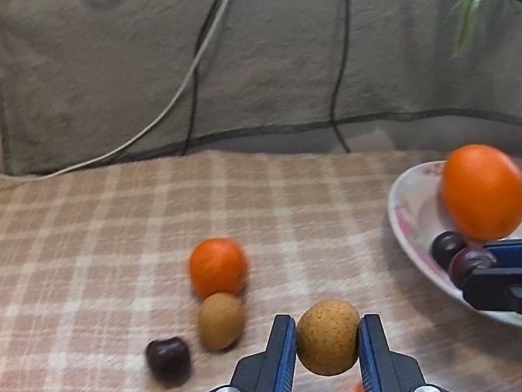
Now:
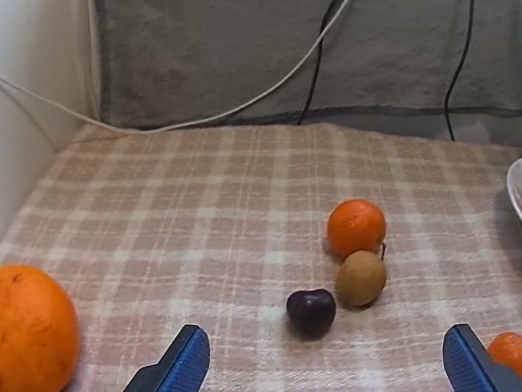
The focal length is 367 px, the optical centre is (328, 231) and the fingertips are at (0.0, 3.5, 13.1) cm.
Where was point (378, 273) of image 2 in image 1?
[233, 316]
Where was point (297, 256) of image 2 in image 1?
[164, 301]
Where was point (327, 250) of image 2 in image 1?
[193, 292]
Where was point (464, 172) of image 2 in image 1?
[354, 187]
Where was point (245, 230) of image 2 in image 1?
[118, 277]
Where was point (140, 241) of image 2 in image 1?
[28, 295]
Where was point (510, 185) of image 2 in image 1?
[393, 200]
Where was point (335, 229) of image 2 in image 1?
[194, 271]
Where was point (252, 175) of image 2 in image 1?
[131, 217]
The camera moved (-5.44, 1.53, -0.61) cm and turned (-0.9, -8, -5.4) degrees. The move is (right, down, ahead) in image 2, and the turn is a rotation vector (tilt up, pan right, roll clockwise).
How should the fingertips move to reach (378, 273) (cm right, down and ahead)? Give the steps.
Same point in image 1: (233, 316)
Lens distortion: small
Without the rotation = (233, 316) rotated by (0.9, 8, 5.4) degrees = (279, 301)
Parallax in x = 279 - 378 = -99 px
Pixels from centre = 279 - 328 = -49 px
Depth = (focal length · move right - pixels from centre · move ahead) / parallax = (367 · (-5.44) - (-49) · (-0.61)) / (-99) = (-1996.48 - 29.89) / (-99) = -2026.37 / (-99) = 20.5 cm
Right of the camera = (x - centre x) · depth / focal length = (378 - 328) · 20.5 / 367 = 2.8 cm
Down from the camera = (y - centre y) · depth / focal length = (273 - 231) · 20.5 / 367 = 2.3 cm
From the fingertips = (right, down, depth) - fingertips = (2.8, 2.3, 20.5) - (0.0, 3.5, 13.1) = (2.8, -1.2, 7.4) cm
Would the fingertips close on that exact spot? no
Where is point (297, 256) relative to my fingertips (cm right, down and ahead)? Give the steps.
Same point in image 1: (164, 301)
Lens distortion: too large to triangulate
Depth ≈ 21.9 cm
Right of the camera = (x - centre x) · depth / focal length = (297 - 328) · 21.9 / 367 = -1.8 cm
Down from the camera = (y - centre y) · depth / focal length = (256 - 231) · 21.9 / 367 = 1.5 cm
From the fingertips = (right, down, depth) - fingertips = (-1.8, 1.5, 21.9) - (0.0, 3.5, 13.1) = (-1.8, -2.0, 8.8) cm
Would the fingertips close on that exact spot? no
